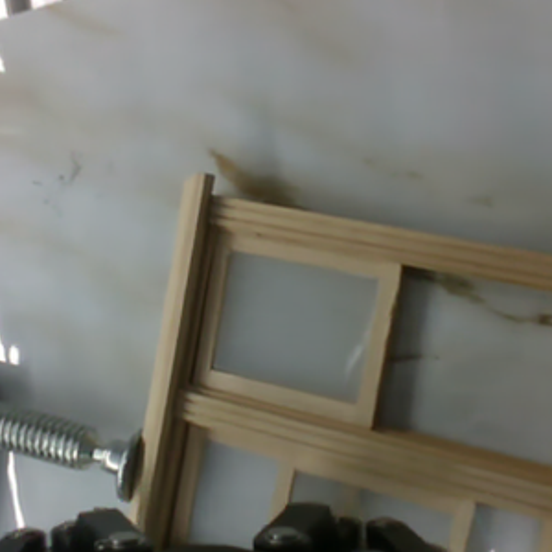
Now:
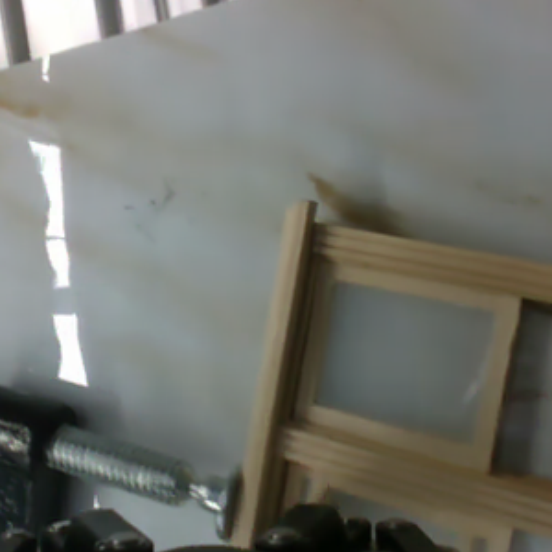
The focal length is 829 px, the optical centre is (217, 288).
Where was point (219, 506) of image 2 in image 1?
[120, 467]
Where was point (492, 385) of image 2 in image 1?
[376, 347]
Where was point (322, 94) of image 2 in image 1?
[221, 72]
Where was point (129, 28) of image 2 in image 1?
[37, 5]
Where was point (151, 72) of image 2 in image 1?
[58, 49]
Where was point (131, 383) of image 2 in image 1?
[40, 354]
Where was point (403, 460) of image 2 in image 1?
[295, 420]
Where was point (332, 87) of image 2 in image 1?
[229, 64]
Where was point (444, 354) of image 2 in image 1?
[333, 319]
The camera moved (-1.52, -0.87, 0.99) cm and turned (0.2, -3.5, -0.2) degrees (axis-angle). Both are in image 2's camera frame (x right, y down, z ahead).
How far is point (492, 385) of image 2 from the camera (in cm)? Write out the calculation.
Match in image 1: (376, 347)
Lens distortion: small
With the camera's turn undone = (376, 347) rotated by (-0.2, 3.5, 0.2) degrees = (429, 351)
Disparity in x = 429 - 492 = -63 px
Pixels from centre = 429 - 217 = 212 px
Depth = (focal length * move right - pixels from centre * move ahead) / disparity = (829 * (-1.52) - 212 * 0.99) / (-63) = (-1260.08 - 209.88) / (-63) = -1469.96 / (-63) = 23.3 cm
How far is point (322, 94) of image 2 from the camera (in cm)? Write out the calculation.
Match in image 1: (221, 72)
Lens distortion: small
With the camera's turn undone = (221, 72) rotated by (-0.2, 3.5, 0.2) degrees = (272, 75)
Disparity in x = 272 - 322 = -50 px
Pixels from centre = 272 - 217 = 55 px
Depth = (focal length * move right - pixels from centre * move ahead) / disparity = (829 * (-1.52) - 55 * 0.99) / (-50) = (-1260.08 - 54.45) / (-50) = -1314.53 / (-50) = 26.3 cm
